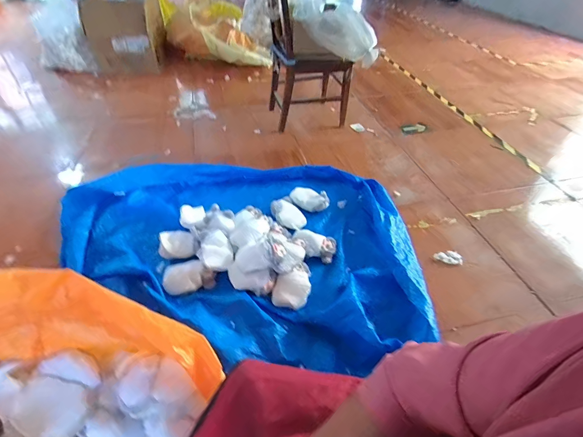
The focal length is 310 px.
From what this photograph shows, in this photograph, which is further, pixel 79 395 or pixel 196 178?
pixel 196 178

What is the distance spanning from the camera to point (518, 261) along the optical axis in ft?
4.119

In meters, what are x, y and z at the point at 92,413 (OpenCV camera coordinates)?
(-0.429, 0.419, 0.672)

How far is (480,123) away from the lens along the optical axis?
2.007 meters

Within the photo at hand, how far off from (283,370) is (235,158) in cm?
142.7

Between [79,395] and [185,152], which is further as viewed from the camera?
[185,152]

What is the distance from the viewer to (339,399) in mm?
524

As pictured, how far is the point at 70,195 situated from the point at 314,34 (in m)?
1.314

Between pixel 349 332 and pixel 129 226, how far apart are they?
948mm

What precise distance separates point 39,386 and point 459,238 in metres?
1.452

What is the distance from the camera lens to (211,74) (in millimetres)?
2406

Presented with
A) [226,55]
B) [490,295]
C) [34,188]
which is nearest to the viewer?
[490,295]

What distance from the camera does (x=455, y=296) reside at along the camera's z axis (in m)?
1.155

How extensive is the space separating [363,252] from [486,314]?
47.5 cm

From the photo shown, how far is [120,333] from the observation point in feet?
2.438

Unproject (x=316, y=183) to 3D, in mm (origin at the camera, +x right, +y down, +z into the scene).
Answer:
(123, -171, 1513)

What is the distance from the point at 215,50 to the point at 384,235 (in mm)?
1888

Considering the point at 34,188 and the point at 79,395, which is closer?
the point at 79,395

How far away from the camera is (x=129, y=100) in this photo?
224.9cm

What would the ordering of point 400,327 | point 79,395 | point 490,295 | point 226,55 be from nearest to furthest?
1. point 79,395
2. point 400,327
3. point 490,295
4. point 226,55

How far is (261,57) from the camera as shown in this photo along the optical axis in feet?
7.800

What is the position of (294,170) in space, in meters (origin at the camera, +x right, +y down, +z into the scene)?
(0.014, -0.234, 1.536)

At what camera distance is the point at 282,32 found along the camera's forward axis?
1.535 meters
